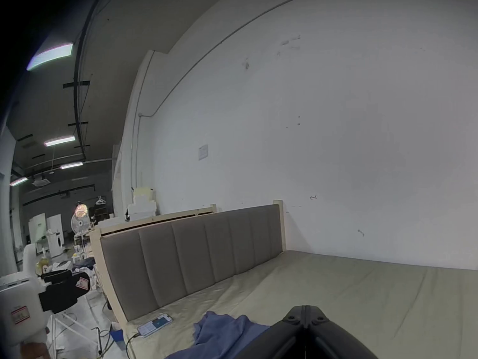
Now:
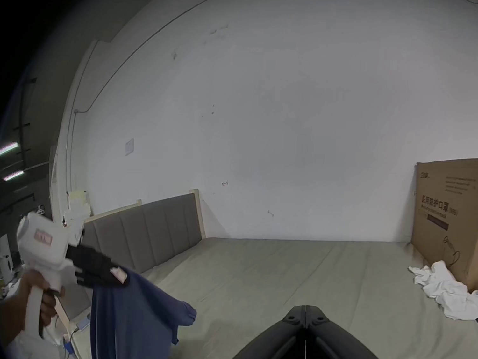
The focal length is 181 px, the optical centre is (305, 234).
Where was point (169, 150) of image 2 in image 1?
[250, 158]
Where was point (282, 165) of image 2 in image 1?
[377, 183]
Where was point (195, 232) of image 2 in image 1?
[277, 244]
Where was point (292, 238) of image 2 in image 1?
[381, 259]
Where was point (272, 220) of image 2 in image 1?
[362, 239]
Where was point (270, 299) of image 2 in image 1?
[379, 327]
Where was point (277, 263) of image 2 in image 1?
[375, 287]
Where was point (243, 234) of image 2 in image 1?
[328, 250]
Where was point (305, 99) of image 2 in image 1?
[398, 116]
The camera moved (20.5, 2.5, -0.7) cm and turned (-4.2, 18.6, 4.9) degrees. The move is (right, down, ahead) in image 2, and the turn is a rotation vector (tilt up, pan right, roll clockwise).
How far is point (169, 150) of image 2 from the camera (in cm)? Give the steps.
Match in image 1: (250, 158)
Lens distortion: too large to triangulate
Depth ~ 115.5 cm
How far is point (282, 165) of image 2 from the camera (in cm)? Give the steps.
Match in image 1: (377, 183)
Lens distortion: too large to triangulate
Depth ~ 106.6 cm
